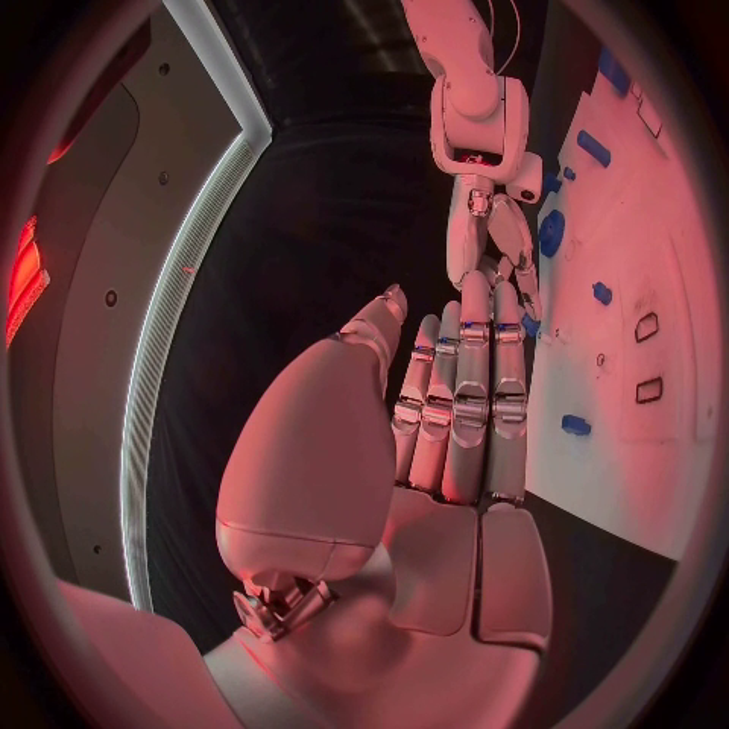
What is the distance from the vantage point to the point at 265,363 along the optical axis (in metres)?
0.72

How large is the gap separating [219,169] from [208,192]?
14.3cm

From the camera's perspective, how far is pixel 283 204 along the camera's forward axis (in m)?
0.83

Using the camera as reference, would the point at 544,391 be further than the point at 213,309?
No

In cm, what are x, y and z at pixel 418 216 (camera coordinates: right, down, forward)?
(17.5, -41.6, 64.2)

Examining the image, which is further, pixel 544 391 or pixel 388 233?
pixel 388 233

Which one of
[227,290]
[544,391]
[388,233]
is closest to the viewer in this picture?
[544,391]

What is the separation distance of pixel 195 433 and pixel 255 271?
70.4 cm

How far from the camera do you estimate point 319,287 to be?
69.5 cm

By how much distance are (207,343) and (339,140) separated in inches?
41.56

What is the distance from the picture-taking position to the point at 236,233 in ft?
3.01

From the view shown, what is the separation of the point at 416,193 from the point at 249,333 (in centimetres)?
78.2

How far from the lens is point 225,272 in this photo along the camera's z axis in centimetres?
88.5

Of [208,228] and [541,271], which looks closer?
[541,271]

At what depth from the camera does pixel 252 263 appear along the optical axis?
0.82 metres

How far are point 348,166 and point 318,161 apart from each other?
19.8cm

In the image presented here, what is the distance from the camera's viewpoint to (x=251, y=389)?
2.370 ft

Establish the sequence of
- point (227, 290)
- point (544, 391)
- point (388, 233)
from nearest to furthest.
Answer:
point (544, 391) < point (388, 233) < point (227, 290)

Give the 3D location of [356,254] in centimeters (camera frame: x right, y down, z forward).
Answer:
(-4.1, -30.5, 67.4)

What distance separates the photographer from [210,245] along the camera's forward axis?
3.275 ft

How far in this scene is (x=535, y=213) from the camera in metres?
0.27

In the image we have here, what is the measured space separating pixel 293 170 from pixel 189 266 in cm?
80.5

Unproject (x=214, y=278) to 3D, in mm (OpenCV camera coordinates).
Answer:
(-834, -378, 910)
